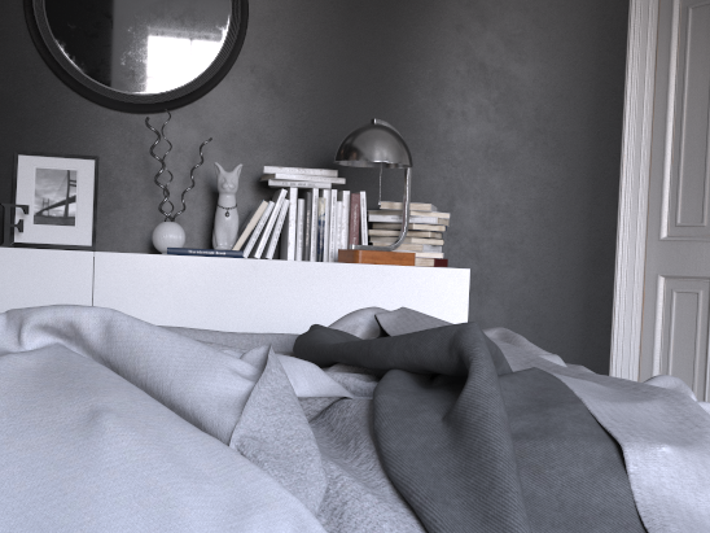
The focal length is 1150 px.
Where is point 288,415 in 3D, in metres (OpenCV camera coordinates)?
(-0.09, 0.19, 1.48)

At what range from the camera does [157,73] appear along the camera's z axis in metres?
5.05

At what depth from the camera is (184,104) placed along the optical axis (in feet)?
16.6

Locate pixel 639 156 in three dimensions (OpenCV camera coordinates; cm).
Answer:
(138, -54, 553)

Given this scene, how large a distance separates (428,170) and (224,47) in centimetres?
106

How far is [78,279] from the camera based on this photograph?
439 centimetres

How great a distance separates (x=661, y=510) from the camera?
1.37 meters

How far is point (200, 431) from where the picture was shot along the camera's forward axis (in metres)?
1.43

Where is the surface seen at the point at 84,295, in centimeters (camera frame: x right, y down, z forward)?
(-100, 11, 439)

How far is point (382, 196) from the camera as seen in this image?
5282 millimetres

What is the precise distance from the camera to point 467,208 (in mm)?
5362

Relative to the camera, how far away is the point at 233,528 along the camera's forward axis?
4.23 ft

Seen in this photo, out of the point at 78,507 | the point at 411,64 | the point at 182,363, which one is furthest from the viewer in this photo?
the point at 411,64

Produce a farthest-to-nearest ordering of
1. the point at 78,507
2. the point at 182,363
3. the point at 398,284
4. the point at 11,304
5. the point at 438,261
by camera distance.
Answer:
the point at 438,261, the point at 398,284, the point at 11,304, the point at 182,363, the point at 78,507

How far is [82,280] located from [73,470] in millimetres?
3137

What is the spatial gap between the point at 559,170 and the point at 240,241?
5.34ft

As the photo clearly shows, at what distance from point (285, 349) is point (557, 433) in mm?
1333

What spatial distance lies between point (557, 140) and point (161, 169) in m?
1.89

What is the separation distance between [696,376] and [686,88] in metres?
1.36

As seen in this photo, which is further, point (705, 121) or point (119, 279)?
point (705, 121)

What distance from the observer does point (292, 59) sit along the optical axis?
204 inches

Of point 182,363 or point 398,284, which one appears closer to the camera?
point 182,363

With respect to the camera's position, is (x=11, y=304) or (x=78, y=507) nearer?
(x=78, y=507)
